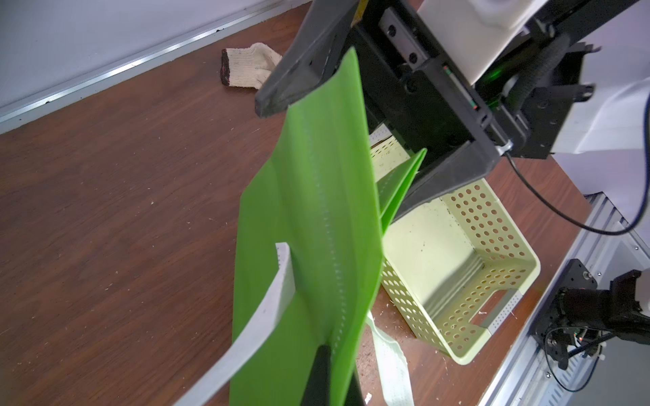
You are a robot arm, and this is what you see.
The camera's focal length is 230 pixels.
the depth at the beige glove located at (246, 68)? Round it.
Answer: 0.38 meters
Find the distance between the pale green perforated basket located at (492, 281) and the camera. Round it.
Answer: 0.37 meters
What's the 3D distance the beige glove located at (246, 68) to the pale green perforated basket located at (492, 281)? Round it.
Answer: 0.52 meters
Depth reading at the spot at pixel (173, 316)? Round it.
Answer: 0.29 meters
Using depth, how far is the spot at pixel (228, 70) from the spot at pixel (173, 316)? Round it.
Answer: 0.35 meters
I'd like to know the distance between the spot at pixel (174, 345) and the spot at pixel (198, 57). Round it.
Answer: 0.41 meters
How far off is the spot at pixel (228, 70) from whoever took this picture? Round it.
Answer: 0.37 meters
